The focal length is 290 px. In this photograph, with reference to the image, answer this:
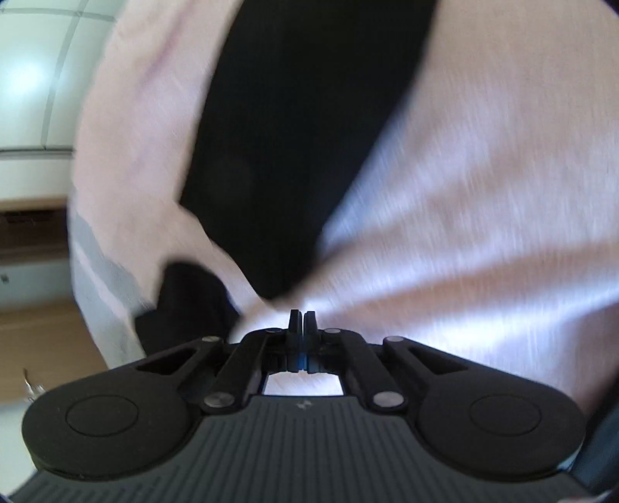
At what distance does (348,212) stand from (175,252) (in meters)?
0.179

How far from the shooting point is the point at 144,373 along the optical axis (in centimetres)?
6.4

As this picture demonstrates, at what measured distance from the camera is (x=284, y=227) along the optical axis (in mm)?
185

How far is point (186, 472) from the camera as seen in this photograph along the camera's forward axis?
36mm

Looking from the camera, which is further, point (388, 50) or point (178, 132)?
point (178, 132)

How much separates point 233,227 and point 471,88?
18.2cm

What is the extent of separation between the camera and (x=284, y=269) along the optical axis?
0.615 ft

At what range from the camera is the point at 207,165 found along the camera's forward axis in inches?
9.00

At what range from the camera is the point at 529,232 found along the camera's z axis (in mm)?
98

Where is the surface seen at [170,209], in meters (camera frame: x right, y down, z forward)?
(-0.136, -0.038, 0.266)

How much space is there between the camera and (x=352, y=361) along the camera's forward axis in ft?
0.269

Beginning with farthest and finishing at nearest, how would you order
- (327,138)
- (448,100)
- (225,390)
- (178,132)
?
(178,132)
(327,138)
(448,100)
(225,390)

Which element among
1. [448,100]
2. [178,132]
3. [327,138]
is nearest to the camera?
[448,100]

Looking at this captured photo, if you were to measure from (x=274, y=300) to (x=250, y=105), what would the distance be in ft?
0.476

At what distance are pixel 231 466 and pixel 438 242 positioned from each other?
0.126 m

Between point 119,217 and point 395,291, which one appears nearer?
point 395,291

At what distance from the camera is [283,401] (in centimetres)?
6.0

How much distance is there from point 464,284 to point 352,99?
118 mm

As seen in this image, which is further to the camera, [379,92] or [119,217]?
[119,217]

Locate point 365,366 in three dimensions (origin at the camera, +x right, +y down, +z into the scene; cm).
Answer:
(1.7, 3.5, 7.7)

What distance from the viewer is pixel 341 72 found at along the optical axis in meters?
0.152

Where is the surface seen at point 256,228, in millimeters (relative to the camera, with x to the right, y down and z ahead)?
(-34, -13, 197)

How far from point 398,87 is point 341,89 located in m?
0.036
